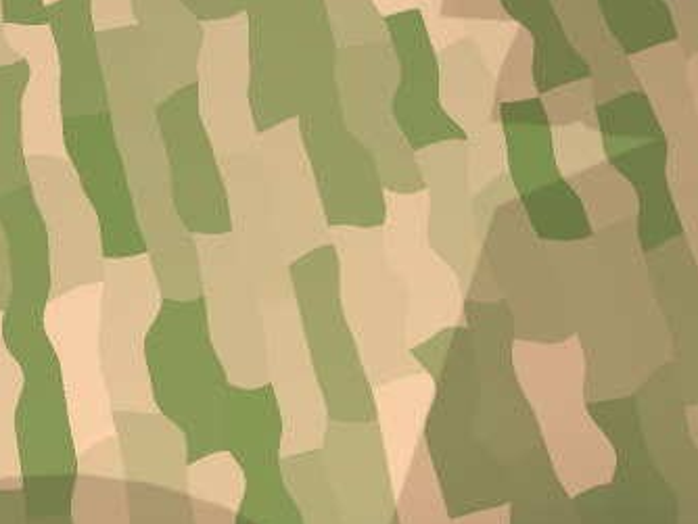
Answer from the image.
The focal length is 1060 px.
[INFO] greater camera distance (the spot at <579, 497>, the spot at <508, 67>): the spot at <508, 67>
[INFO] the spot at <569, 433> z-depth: 23.5 cm
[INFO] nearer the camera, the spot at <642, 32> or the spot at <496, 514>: the spot at <496, 514>
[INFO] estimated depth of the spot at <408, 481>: 23.2 cm
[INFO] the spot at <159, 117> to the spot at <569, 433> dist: 12.4 cm
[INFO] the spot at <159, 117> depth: 26.2 cm
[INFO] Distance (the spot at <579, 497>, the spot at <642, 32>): 11.6 cm
